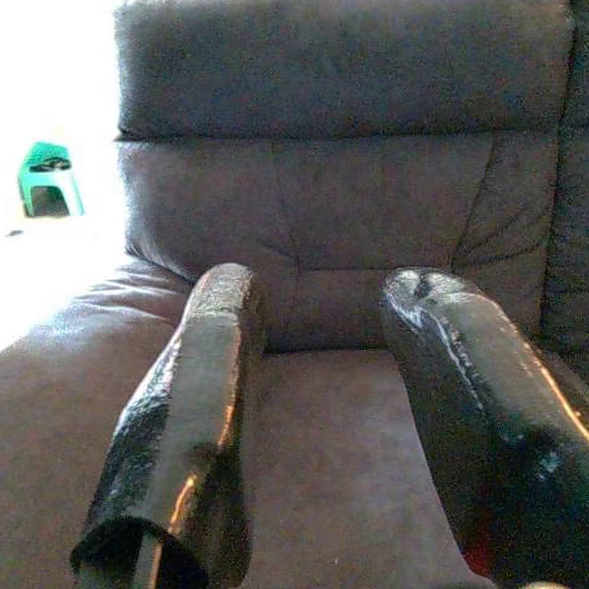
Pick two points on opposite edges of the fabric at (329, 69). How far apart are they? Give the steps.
Physical size ≈ 62.6 cm
Opposite edges: (120, 69), (566, 69)
Size in the image = 566 − 120 = 446 px
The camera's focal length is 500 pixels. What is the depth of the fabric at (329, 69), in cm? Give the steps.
Depth = focal length × physical size ÷ size in the image = 500 × 62.6 ÷ 446 = 70.2 cm
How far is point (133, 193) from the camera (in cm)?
75.8
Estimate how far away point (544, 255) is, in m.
0.727
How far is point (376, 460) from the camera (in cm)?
53.0
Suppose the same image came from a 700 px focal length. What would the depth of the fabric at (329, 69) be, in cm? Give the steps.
Depth = focal length × physical size ÷ size in the image = 700 × 62.6 ÷ 446 = 98.3 cm
